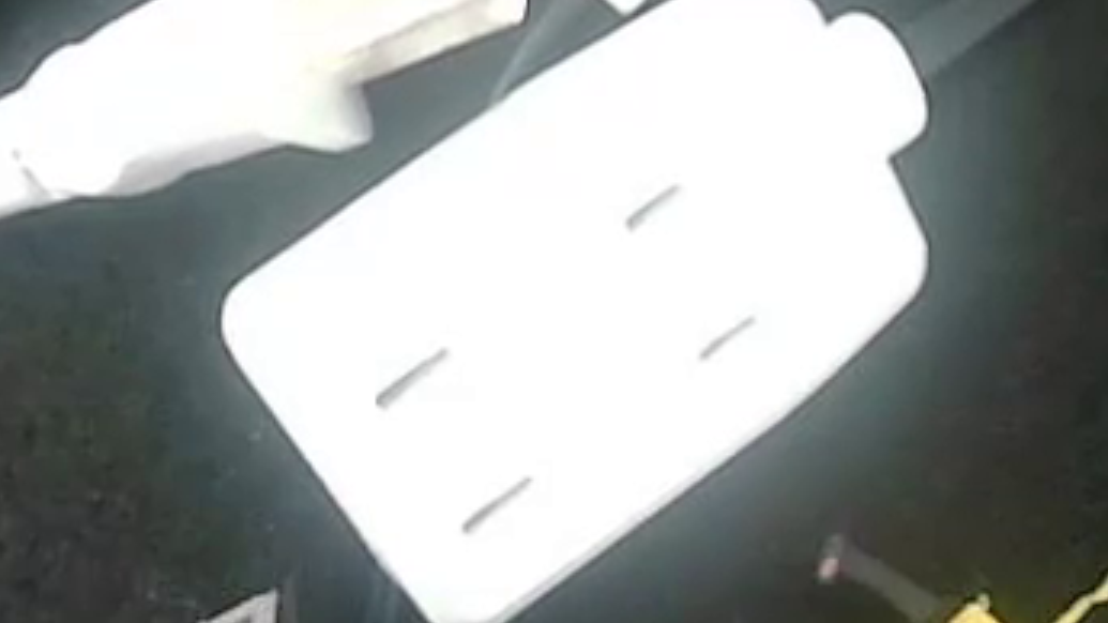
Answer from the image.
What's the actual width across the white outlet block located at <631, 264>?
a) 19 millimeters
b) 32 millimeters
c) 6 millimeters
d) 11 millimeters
b) 32 millimeters
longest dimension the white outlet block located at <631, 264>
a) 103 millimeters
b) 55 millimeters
b) 55 millimeters
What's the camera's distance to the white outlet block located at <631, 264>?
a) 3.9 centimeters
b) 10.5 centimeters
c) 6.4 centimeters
b) 10.5 centimeters
